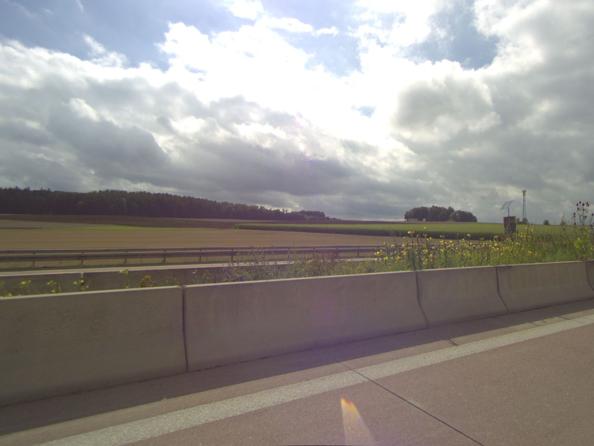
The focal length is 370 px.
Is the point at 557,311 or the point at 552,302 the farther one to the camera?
the point at 552,302

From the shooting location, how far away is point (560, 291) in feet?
24.5

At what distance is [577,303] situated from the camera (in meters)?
6.95

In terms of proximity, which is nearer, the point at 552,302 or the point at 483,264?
the point at 483,264

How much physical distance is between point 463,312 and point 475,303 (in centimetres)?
36

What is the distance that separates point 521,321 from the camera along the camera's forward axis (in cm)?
565

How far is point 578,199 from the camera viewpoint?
28.1 feet

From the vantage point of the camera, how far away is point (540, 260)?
291 inches

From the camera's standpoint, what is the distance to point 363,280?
16.9 ft

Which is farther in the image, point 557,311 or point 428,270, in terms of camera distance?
point 557,311

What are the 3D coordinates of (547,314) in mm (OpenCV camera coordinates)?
(4312, 1518, 5999)

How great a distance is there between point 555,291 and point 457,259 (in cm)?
255

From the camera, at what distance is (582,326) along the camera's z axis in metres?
5.38

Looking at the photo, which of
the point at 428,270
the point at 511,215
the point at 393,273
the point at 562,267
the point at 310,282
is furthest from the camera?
the point at 511,215

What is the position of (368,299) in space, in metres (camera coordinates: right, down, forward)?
(1.03, 1.05, 5.15)

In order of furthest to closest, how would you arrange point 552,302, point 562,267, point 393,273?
point 562,267, point 552,302, point 393,273

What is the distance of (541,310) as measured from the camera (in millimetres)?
6263

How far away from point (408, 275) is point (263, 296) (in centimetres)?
245

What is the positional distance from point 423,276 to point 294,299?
2340mm

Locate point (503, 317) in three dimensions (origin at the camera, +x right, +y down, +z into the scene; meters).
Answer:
(3.49, 1.53, 5.94)

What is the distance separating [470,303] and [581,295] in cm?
383

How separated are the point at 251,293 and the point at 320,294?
977mm

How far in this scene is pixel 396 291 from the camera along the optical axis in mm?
5428
